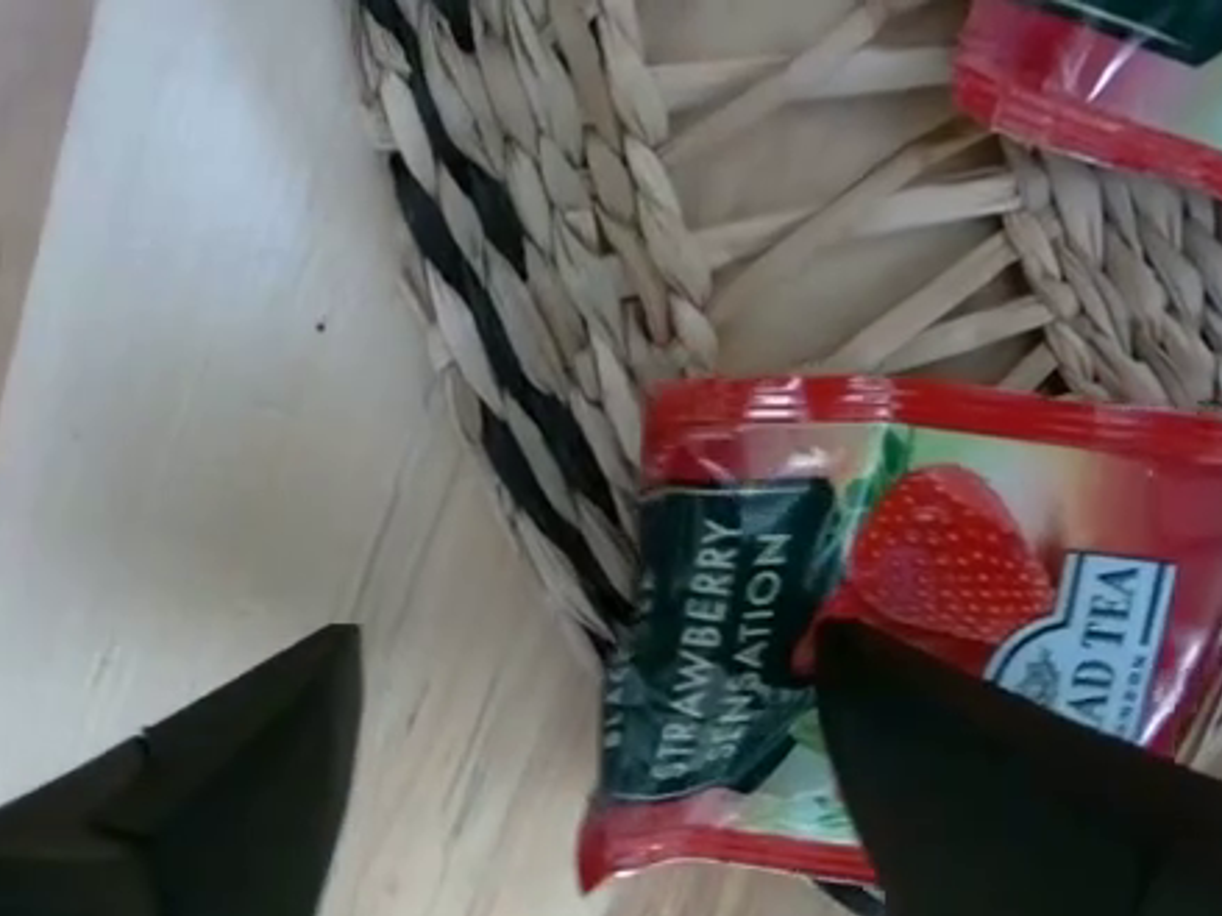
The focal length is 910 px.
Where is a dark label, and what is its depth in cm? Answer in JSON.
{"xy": [708, 697], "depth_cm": 10.6}
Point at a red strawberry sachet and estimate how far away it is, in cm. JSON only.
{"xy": [1017, 527], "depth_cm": 10.2}
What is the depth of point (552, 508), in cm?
10.5
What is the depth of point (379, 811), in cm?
12.0
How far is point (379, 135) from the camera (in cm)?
9.2
